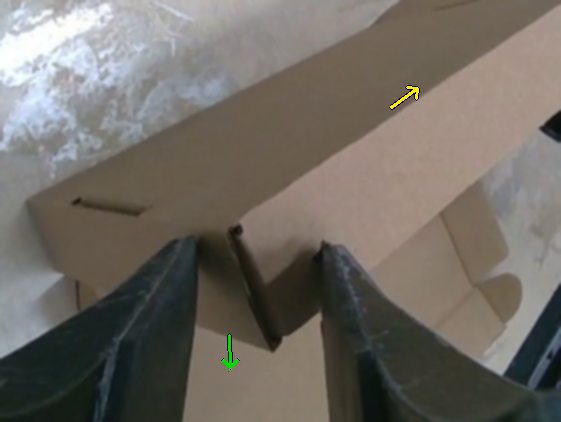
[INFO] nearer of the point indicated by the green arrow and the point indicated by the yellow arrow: The point indicated by the yellow arrow
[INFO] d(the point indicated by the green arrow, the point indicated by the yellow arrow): 160 millimeters
